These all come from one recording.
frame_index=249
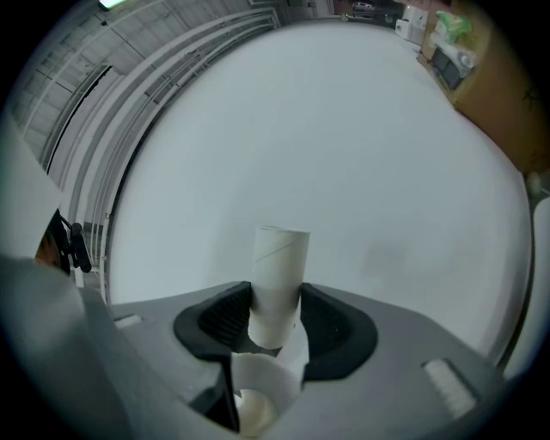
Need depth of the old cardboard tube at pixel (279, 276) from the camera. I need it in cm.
9.7
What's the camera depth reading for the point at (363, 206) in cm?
18.8
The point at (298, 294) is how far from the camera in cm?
10.3
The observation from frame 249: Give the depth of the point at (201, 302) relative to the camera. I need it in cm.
6.2
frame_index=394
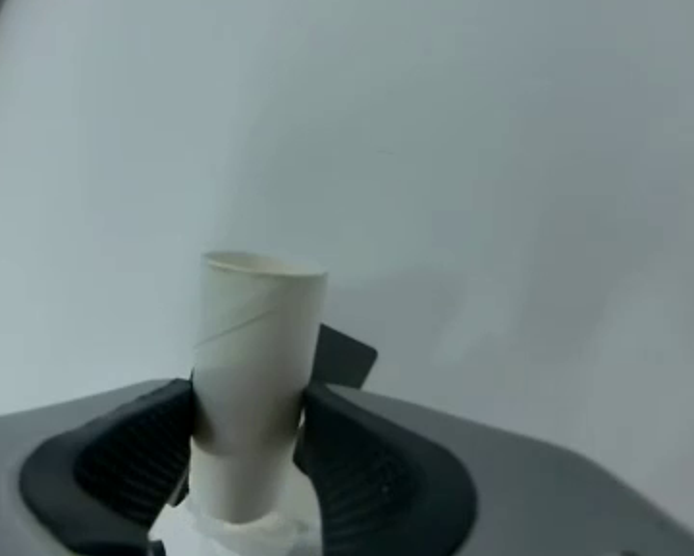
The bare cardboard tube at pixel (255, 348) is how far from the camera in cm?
9.4
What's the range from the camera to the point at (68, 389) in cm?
31.5
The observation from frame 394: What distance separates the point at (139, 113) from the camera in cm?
24.0
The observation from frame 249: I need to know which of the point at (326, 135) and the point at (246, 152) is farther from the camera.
point at (246, 152)
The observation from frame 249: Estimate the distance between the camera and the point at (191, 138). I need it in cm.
38.1
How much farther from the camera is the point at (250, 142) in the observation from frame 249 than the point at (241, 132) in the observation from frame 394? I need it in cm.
5.3
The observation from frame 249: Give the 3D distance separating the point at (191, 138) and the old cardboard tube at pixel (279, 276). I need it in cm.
54.1
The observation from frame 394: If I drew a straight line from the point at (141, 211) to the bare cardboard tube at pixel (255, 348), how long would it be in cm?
26.4
